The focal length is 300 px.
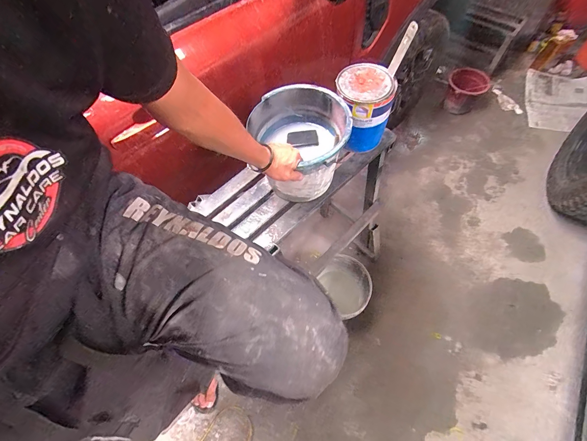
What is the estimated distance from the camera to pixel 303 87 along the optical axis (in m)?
0.81

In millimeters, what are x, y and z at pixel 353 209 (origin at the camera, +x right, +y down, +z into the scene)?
(420, -77, 2086)

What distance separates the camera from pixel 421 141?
2039 millimetres

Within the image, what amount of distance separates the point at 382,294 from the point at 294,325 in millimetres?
1583

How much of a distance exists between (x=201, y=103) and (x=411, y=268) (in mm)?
1667

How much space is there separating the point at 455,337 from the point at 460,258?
1.550 ft

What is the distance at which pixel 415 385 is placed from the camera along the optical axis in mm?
1536

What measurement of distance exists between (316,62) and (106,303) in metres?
1.07

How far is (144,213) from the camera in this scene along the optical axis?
1.185ft

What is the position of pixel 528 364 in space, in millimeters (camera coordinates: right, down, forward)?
(1205, 739, 1521)

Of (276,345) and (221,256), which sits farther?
(221,256)

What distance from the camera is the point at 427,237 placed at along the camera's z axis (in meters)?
1.85

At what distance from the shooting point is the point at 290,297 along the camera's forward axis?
313 mm

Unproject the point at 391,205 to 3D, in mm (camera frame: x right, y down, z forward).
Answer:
(636, -101, 1935)

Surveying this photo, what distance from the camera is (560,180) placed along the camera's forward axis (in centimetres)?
179.5

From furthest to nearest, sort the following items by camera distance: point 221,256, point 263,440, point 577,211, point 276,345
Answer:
point 577,211 > point 263,440 > point 221,256 > point 276,345

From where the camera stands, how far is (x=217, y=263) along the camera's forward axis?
0.32m

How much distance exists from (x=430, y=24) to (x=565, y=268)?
1549 millimetres

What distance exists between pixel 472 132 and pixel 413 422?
1.95 meters

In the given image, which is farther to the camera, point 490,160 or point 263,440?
point 490,160

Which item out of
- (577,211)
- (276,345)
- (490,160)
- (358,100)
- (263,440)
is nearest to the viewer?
(276,345)

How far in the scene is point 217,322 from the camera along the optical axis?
30.1 cm

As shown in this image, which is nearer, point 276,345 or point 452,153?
point 276,345
